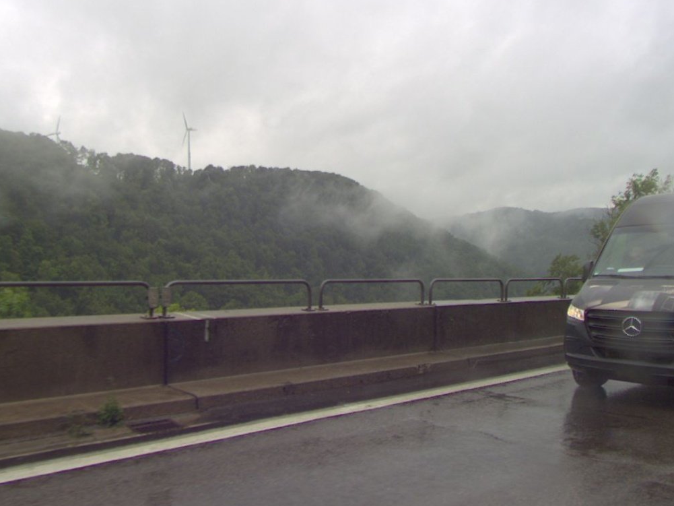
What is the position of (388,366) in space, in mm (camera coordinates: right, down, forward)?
(672, 1456, 9000)

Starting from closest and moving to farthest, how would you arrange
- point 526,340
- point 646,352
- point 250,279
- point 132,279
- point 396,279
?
point 132,279 → point 250,279 → point 646,352 → point 396,279 → point 526,340

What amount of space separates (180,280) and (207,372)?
108 cm

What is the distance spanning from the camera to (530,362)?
37.7ft

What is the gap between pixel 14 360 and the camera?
238 inches

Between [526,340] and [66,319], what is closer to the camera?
[66,319]

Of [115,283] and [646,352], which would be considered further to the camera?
[646,352]

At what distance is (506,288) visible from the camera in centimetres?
1282

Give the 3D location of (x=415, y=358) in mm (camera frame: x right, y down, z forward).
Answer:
(1105, 1462, 9811)

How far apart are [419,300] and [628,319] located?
3.79 m

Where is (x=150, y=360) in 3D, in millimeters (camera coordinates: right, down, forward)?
(-2036, 1131, 7074)

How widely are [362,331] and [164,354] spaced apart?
328 centimetres

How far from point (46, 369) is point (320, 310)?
3.79m

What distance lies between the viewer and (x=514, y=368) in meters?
10.2

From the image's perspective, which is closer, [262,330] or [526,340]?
[262,330]

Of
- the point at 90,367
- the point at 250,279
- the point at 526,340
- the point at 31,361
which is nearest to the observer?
the point at 31,361

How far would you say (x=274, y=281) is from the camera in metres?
8.66

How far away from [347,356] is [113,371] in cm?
361

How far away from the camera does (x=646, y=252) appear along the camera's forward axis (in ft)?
31.5

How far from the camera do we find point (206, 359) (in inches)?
301

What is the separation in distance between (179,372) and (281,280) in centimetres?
196

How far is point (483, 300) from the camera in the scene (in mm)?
11917

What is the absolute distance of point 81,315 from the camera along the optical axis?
22.7 ft
